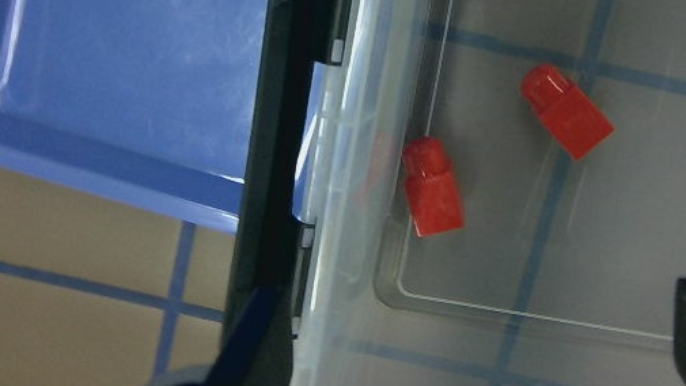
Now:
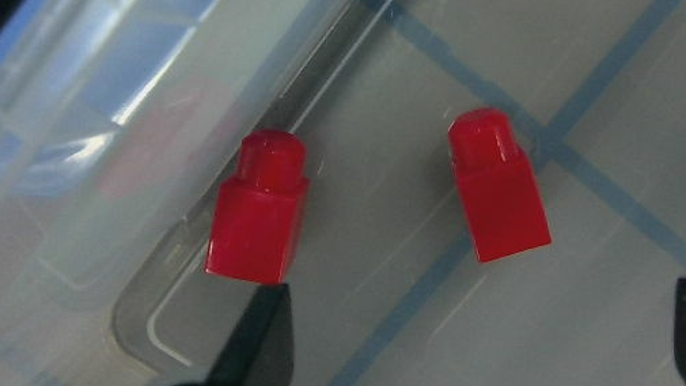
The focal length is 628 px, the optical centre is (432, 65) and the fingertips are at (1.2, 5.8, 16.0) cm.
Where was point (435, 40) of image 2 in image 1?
[486, 38]
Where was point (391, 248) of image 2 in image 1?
[521, 177]
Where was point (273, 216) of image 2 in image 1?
[442, 188]
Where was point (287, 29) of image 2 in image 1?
[399, 78]
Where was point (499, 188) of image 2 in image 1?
[567, 111]
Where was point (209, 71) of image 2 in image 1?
[380, 124]
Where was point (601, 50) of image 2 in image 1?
out of view
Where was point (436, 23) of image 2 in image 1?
[482, 28]
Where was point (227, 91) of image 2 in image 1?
[387, 129]
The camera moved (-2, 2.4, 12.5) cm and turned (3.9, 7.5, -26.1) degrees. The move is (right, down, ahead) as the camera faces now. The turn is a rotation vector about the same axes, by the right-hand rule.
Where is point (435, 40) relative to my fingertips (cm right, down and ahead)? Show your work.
Match in image 1: (486, 38)
Lens distortion: small
Corrected for the turn = (486, 38) rotated by (-3.9, -7.5, 26.1) degrees = (403, 87)
Parallax in y = 87 - 40 = 47 px
Pixels from centre = 87 - 65 = 22 px
Depth = (focal length × move down - pixels from centre × move ahead) / parallax = (628 × 2.4 - 22 × 12.5) / 47 = (1507.2 - 275) / 47 = 1232.2 / 47 = 26.2 cm
Right of the camera = (x - centre x) × depth / focal length = (435 - 432) × 26.2 / 628 = 0.1 cm
Down from the camera = (y - centre y) × depth / focal length = (40 - 65) × 26.2 / 628 = -1.0 cm
Offset = (right, down, depth) - fingertips = (0.1, -1.0, 26.2) - (1.2, 5.8, 16.0) = (-1.1, -6.8, 10.2) cm
Between the fingers? no
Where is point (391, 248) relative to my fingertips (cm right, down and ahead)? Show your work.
Match in image 1: (521, 177)
Lens distortion: small
Corrected for the turn = (521, 177) rotated by (-3.9, -7.5, 26.1) degrees = (373, 229)
Parallax in y = 229 - 248 = -19 px
Pixels from centre = 229 - 65 = 164 px
Depth = (focal length × move down - pixels from centre × move ahead) / parallax = (628 × 2.4 - 164 × 12.5) / (-19) = (1507.2 - 2050) / (-19) = -542.8 / (-19) = 28.6 cm
Right of the camera = (x - centre x) × depth / focal length = (391 - 432) × 28.6 / 628 = -1.9 cm
Down from the camera = (y - centre y) × depth / focal length = (248 - 65) × 28.6 / 628 = 8.3 cm
Offset = (right, down, depth) - fingertips = (-1.9, 8.3, 28.6) - (1.2, 5.8, 16.0) = (-3.1, 2.5, 12.6) cm
Between the fingers? no
